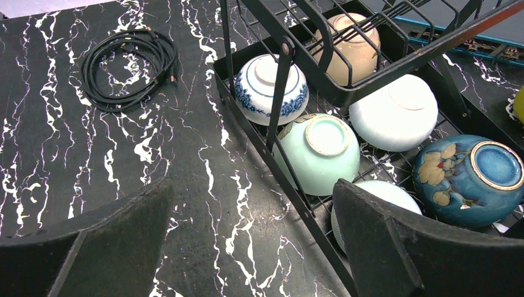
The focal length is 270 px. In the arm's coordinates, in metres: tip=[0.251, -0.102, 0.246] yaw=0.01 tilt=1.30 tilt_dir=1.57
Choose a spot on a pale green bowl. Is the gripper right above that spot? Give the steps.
Pale green bowl: pixel (317, 137)
Where the gripper would land: (251, 234)
Gap right in the picture ≈ 0.079 m
Gap up in the picture ≈ 0.102 m
Picture right, in the arm's axes = (cos(yaw), sin(yaw)) = (cos(0.01), sin(0.01)) = (1.000, 0.010)
Picture up, in the arm's axes = (-sin(yaw), cos(yaw)) = (-0.010, 1.000)
Move = gap right * picture right + gap up * picture up = 0.079 * (1.000, 0.010) + 0.102 * (-0.010, 1.000) = (0.078, 0.103) m
Goal = tip + move = (0.251, -0.102) + (0.078, 0.103) = (0.329, 0.001) m
Length of the move = sqrt(0.078^2 + 0.103^2) = 0.129 m
Lined up (within 0.02 m)? 0.129 >= 0.02, so no
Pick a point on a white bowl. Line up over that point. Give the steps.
White bowl: pixel (393, 114)
Where the gripper would land: (251, 234)
Gap right in the picture ≈ 0.182 m
Gap up in the picture ≈ 0.138 m
Picture right, in the arm's axes = (cos(yaw), sin(yaw)) = (cos(0.01), sin(0.01)) = (1.000, 0.010)
Picture up, in the arm's axes = (-sin(yaw), cos(yaw)) = (-0.010, 1.000)
Move = gap right * picture right + gap up * picture up = 0.182 * (1.000, 0.010) + 0.138 * (-0.010, 1.000) = (0.181, 0.140) m
Goal = tip + move = (0.251, -0.102) + (0.181, 0.140) = (0.432, 0.038) m
Length of the move = sqrt(0.181^2 + 0.140^2) = 0.229 m
Already lined up (within 0.02 m)? 0.229 >= 0.02, so no
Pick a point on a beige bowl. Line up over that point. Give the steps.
Beige bowl: pixel (355, 49)
Where the gripper would land: (251, 234)
Gap right in the picture ≈ 0.147 m
Gap up in the picture ≈ 0.245 m
Picture right, in the arm's axes = (cos(yaw), sin(yaw)) = (cos(0.01), sin(0.01)) = (1.000, 0.010)
Picture up, in the arm's axes = (-sin(yaw), cos(yaw)) = (-0.010, 1.000)
Move = gap right * picture right + gap up * picture up = 0.147 * (1.000, 0.010) + 0.245 * (-0.010, 1.000) = (0.145, 0.246) m
Goal = tip + move = (0.251, -0.102) + (0.145, 0.246) = (0.396, 0.144) m
Length of the move = sqrt(0.145^2 + 0.246^2) = 0.286 m
Already lined up (within 0.02 m)? 0.286 >= 0.02, so no
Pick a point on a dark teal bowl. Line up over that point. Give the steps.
Dark teal bowl: pixel (468, 176)
Where the gripper would land: (251, 234)
Gap right in the picture ≈ 0.250 m
Gap up in the picture ≈ 0.053 m
Picture right, in the arm's axes = (cos(yaw), sin(yaw)) = (cos(0.01), sin(0.01)) = (1.000, 0.010)
Picture up, in the arm's axes = (-sin(yaw), cos(yaw)) = (-0.010, 1.000)
Move = gap right * picture right + gap up * picture up = 0.250 * (1.000, 0.010) + 0.053 * (-0.010, 1.000) = (0.249, 0.056) m
Goal = tip + move = (0.251, -0.102) + (0.249, 0.056) = (0.500, -0.046) m
Length of the move = sqrt(0.249^2 + 0.056^2) = 0.255 m
Already lined up (within 0.02 m)? 0.255 >= 0.02, so no
